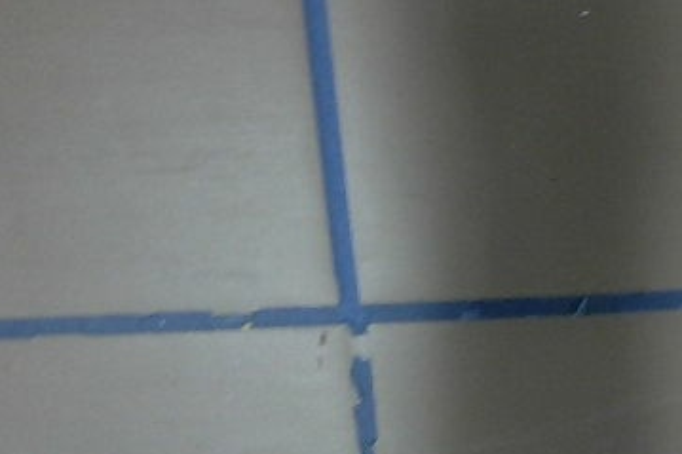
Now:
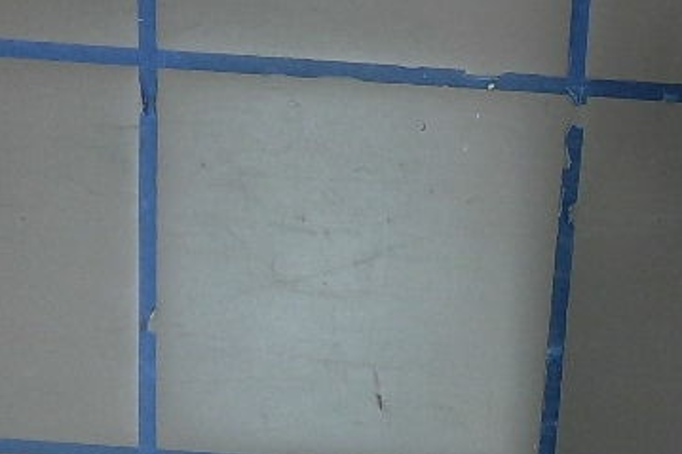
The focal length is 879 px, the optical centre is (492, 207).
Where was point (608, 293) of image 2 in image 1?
out of view
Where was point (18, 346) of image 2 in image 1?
out of view
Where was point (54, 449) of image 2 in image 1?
out of view
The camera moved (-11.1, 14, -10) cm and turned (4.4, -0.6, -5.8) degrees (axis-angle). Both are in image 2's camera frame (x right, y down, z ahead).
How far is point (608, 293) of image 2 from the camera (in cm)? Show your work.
Same point in image 1: out of view, so can't triangulate
Depth ≈ 51.6 cm
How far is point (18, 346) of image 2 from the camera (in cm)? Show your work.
Same point in image 1: out of view, so can't triangulate
Depth ≈ 52.3 cm
